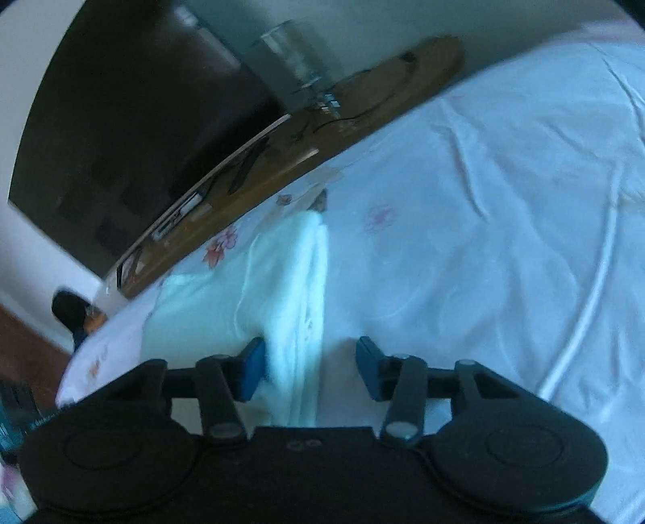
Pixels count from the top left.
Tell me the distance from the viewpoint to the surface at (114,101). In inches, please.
23 in

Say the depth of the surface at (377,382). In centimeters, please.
10 cm

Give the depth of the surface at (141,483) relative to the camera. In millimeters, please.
37 mm

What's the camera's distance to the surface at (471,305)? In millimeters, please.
159 mm

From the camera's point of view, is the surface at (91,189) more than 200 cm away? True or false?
false

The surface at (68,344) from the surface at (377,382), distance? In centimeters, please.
353 cm

